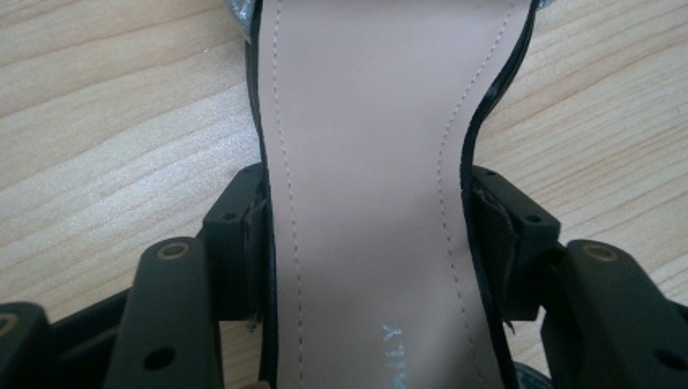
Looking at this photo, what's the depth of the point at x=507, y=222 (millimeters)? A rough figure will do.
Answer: 76
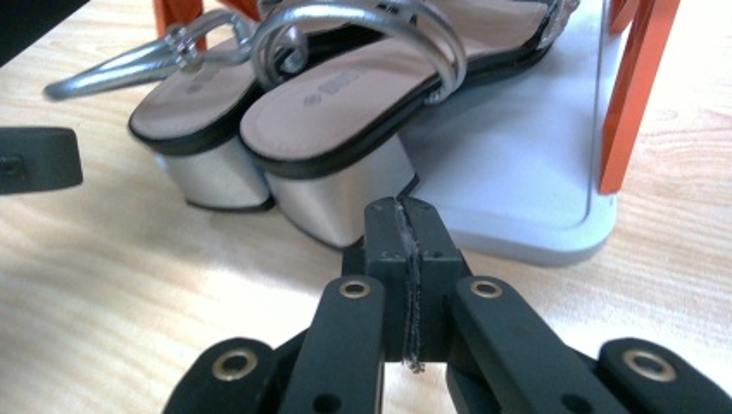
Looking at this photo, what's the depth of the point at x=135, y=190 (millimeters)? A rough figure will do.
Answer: 225
